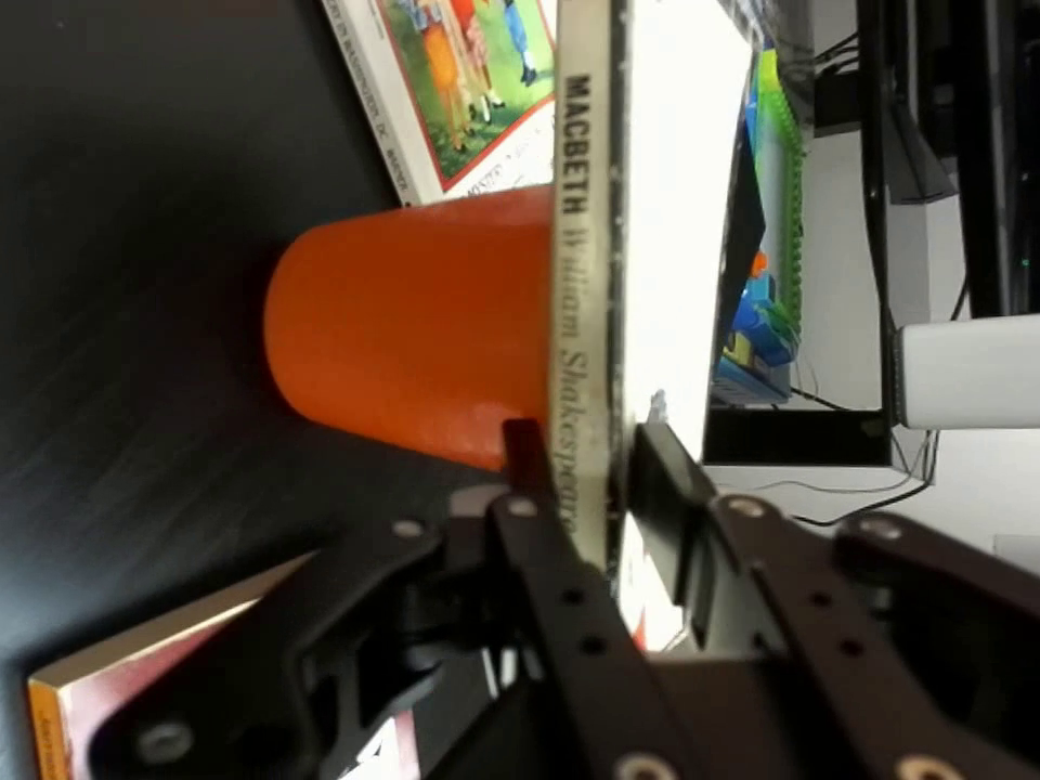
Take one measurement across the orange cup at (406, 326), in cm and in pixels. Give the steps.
Actual size ≈ 6.0 cm
Edges: (404, 447), (409, 209)
Size in pixels = √((409 - 404)² + (447 - 209)²) = 238 px
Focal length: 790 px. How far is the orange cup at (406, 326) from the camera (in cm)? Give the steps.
Depth = focal length · actual size / size in pixels = 790 · 6.0 / 238 = 19.9 cm
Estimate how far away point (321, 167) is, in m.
0.245
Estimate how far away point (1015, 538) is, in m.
0.853
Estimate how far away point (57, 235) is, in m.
0.176
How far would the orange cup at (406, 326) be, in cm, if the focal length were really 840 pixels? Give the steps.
Depth = focal length · actual size / size in pixels = 840 · 6.0 / 238 = 21.2 cm
